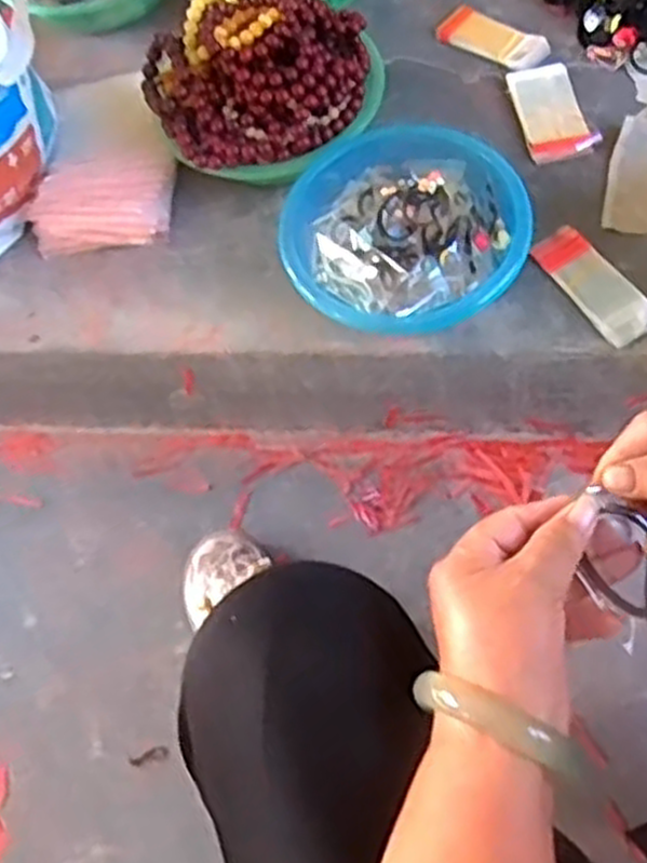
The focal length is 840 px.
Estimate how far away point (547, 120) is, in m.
0.899
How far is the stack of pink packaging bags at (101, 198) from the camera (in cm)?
84.5
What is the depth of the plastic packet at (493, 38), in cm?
97.8
